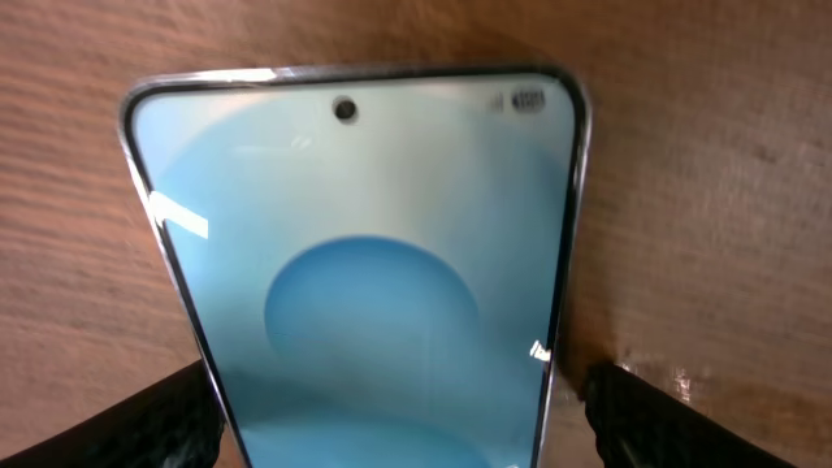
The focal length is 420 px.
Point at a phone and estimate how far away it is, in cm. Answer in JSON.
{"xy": [359, 193], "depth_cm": 6.7}
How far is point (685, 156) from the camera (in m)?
0.072
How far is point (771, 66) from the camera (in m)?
0.066
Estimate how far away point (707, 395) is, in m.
0.098
